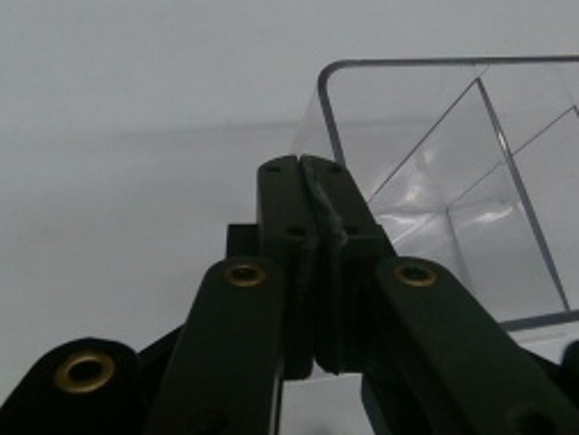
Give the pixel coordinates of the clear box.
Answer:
[513,184]

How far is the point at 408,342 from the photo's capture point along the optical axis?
0.214 ft

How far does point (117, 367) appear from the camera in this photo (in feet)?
0.20

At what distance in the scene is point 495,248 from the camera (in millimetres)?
217

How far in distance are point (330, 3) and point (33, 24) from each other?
0.472 ft

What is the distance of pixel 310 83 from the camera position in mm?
230

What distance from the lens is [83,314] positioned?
17.4 centimetres

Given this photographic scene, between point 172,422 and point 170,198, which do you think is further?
point 170,198

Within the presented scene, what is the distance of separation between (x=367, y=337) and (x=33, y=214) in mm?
151

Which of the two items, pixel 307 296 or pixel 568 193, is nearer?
pixel 307 296

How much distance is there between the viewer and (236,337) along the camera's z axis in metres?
0.06

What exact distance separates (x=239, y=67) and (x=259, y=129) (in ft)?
0.11

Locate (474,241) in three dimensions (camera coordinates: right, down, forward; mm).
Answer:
(79, 10, 217)

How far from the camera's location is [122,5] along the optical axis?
0.23m

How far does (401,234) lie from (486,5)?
15.1 centimetres

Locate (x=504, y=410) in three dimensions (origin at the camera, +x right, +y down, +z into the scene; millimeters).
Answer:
(22, 20, 53)

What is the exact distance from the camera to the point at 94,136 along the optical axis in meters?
0.20

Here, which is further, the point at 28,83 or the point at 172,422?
the point at 28,83
